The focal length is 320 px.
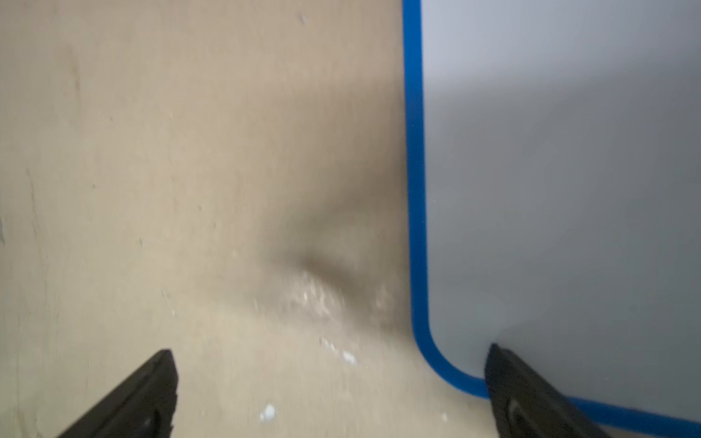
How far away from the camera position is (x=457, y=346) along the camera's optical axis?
0.117 m

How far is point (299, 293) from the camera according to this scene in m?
0.136

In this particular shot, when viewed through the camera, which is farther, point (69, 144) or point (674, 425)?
point (69, 144)

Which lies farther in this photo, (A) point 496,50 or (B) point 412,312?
(B) point 412,312

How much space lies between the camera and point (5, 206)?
0.678 ft

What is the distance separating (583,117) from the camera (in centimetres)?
9.0

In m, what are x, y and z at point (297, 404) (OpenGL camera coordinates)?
(-0.024, -0.076, -0.147)

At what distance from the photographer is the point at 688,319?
93mm

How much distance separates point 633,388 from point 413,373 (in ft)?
0.209

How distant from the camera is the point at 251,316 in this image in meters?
0.148

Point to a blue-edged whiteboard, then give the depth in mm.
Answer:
(599,157), 92 mm

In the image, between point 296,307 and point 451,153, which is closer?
point 451,153

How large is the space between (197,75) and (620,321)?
0.565 ft

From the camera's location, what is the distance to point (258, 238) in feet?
0.452

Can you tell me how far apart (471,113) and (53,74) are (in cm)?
22.2

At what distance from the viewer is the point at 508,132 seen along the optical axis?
98 mm

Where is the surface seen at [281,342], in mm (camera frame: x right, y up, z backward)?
(-31, -50, -144)

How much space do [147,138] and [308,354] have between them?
123mm
